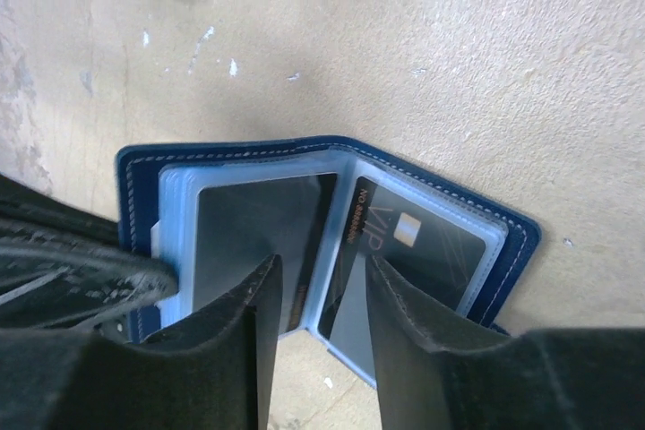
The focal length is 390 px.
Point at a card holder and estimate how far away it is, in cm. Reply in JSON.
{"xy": [234, 210], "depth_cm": 12.7}
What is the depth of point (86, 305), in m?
0.129
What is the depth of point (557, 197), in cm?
11.5
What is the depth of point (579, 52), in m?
0.102
